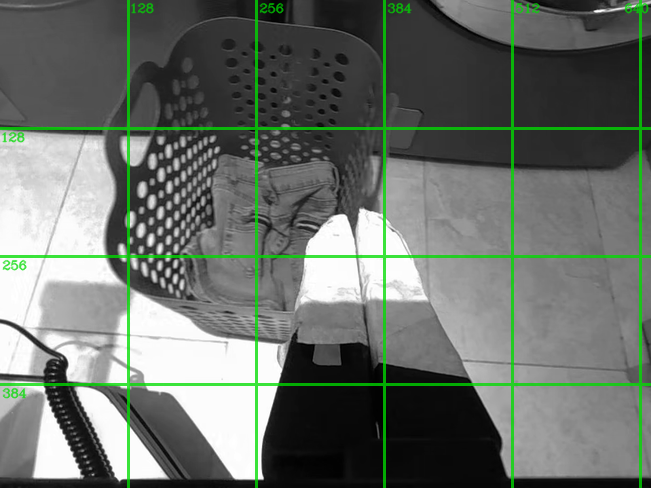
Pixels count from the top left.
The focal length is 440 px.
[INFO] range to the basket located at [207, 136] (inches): 27
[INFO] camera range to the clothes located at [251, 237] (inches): 27
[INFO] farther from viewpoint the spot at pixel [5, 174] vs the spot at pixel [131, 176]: spot at pixel [5, 174]
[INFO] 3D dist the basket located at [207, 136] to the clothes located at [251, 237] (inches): 7
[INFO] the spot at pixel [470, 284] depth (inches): 30
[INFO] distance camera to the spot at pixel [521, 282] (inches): 30
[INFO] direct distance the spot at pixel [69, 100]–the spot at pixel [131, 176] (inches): 16
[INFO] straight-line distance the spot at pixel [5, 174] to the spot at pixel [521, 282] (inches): 37
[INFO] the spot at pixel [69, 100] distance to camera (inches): 29
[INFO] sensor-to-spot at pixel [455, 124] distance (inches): 29
